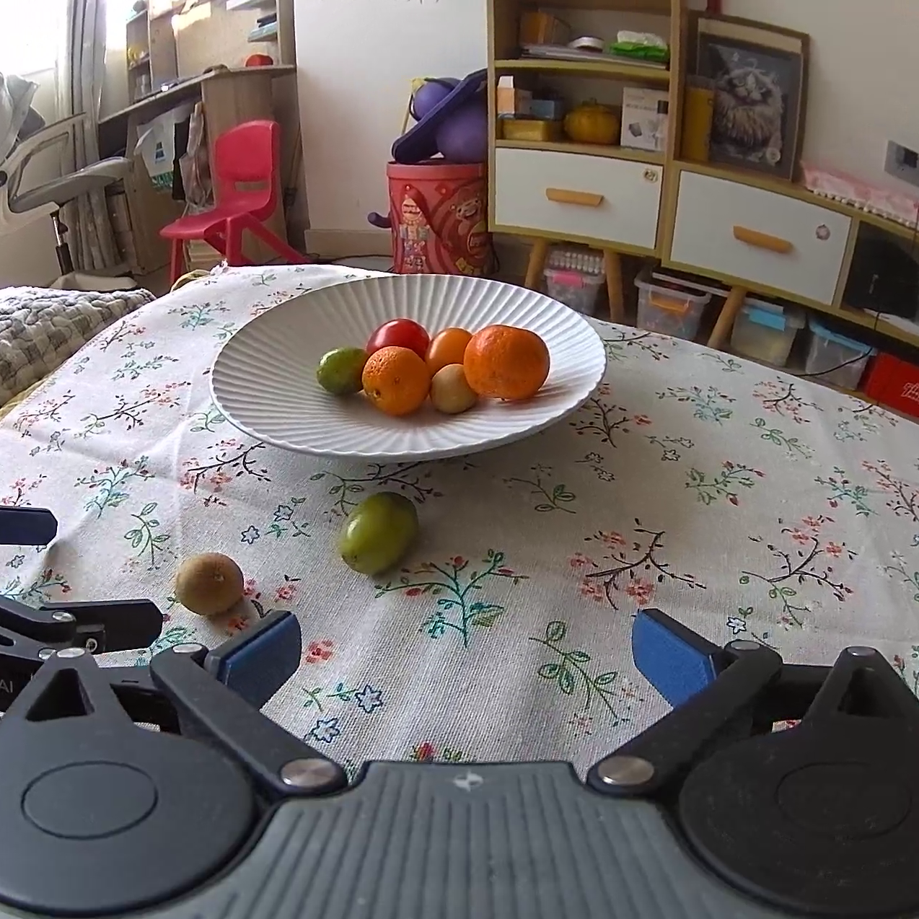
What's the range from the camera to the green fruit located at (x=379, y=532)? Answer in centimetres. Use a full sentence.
Along the camera's viewing axis, the green fruit located at (x=379, y=532) is 19.9 centimetres out.
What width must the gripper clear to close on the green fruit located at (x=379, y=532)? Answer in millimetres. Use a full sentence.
Edge to edge, the green fruit located at (x=379, y=532) spans 35 millimetres.
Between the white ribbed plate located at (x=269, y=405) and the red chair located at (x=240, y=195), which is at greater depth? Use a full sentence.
Of the pair the white ribbed plate located at (x=269, y=405) and the red chair located at (x=240, y=195), the one farther out is the red chair.
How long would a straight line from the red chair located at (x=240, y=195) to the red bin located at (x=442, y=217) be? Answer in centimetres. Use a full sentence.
Taking depth into account, the red chair located at (x=240, y=195) and the red bin located at (x=442, y=217) are 63.3 centimetres apart.
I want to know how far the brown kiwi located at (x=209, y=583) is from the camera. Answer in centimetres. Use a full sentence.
The estimated depth of the brown kiwi located at (x=209, y=583) from the camera is 18.1 centimetres.
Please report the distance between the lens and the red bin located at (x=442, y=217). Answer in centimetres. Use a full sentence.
The camera is separated from the red bin located at (x=442, y=217) by 112.6 centimetres.
